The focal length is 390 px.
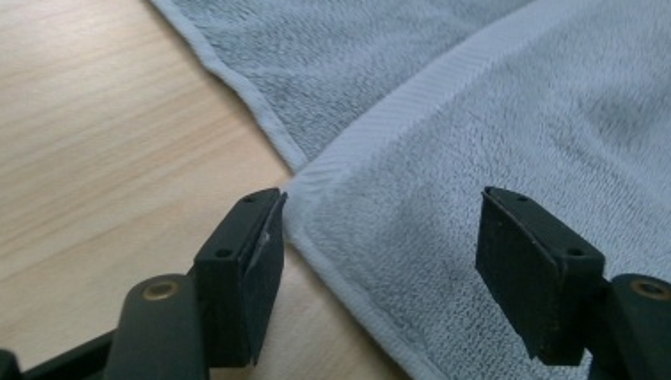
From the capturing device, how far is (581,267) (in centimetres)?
6.6

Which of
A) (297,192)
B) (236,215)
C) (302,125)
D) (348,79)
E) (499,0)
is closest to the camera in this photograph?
(236,215)

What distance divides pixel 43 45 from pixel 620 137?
0.240 m

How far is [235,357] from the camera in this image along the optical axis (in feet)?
0.237

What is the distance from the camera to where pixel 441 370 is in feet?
0.309

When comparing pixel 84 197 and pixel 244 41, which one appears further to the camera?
pixel 244 41

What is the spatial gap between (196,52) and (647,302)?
0.507ft

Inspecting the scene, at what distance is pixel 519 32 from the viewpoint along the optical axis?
0.181 m

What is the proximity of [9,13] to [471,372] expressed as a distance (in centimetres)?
19.0

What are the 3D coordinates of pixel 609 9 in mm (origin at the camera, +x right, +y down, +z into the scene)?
(139, -91, 191)

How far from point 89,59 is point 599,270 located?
16.3 cm

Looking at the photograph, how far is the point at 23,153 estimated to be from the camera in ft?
0.373

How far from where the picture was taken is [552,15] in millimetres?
189

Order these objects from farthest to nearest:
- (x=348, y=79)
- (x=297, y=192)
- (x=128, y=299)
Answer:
(x=348, y=79)
(x=297, y=192)
(x=128, y=299)

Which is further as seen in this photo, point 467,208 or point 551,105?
point 551,105

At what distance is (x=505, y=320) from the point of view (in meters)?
0.104

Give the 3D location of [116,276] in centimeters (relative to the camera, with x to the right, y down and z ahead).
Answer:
(-5.8, 2.3, 10.3)

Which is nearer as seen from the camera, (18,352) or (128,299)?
(128,299)

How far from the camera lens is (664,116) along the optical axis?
0.187 m

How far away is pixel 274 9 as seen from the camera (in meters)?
0.168

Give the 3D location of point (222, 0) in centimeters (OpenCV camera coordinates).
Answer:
(-4.8, -8.0, 16.5)

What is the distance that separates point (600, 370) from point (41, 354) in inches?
4.60

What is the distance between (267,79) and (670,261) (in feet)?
0.571
